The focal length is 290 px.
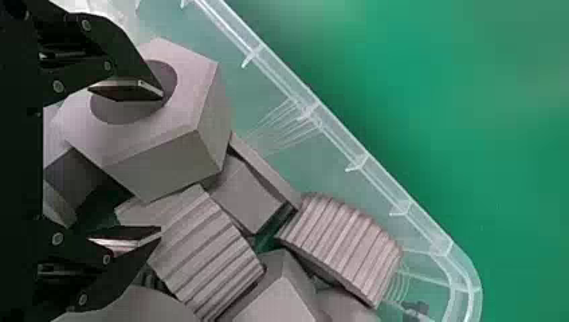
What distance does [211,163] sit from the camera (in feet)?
0.571

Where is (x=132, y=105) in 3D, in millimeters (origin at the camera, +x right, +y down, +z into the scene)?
(-91, -35, 171)

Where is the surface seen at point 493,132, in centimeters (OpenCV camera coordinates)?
(34.0, -5.2, 47.1)

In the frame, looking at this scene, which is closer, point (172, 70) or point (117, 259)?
point (117, 259)

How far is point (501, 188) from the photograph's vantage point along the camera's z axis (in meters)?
0.460

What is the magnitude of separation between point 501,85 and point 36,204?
60.2 cm

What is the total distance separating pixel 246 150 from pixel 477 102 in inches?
16.98

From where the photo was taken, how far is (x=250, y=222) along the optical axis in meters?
0.215

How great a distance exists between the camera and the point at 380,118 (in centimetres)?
39.1

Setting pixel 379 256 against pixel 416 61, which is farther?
pixel 416 61

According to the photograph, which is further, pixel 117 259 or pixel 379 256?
pixel 379 256

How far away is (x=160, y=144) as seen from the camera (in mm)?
152

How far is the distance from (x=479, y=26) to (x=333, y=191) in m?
0.421

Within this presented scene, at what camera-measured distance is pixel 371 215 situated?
22.5cm

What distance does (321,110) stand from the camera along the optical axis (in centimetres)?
18.1

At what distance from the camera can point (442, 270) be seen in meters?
0.223

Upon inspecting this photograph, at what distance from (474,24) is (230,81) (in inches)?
17.46

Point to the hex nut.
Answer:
(181, 141)
